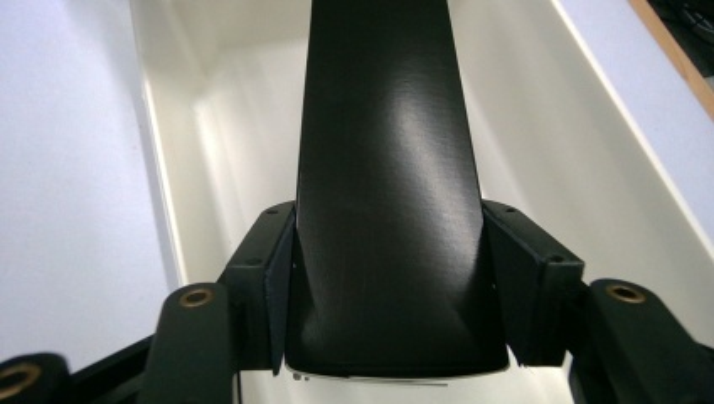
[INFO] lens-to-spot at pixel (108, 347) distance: 17.3 cm
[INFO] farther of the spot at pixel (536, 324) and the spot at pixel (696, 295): The spot at pixel (696, 295)
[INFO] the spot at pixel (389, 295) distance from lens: 8.5 cm
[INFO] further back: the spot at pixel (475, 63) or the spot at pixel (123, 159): The spot at pixel (475, 63)
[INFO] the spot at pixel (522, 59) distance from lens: 21.2 cm
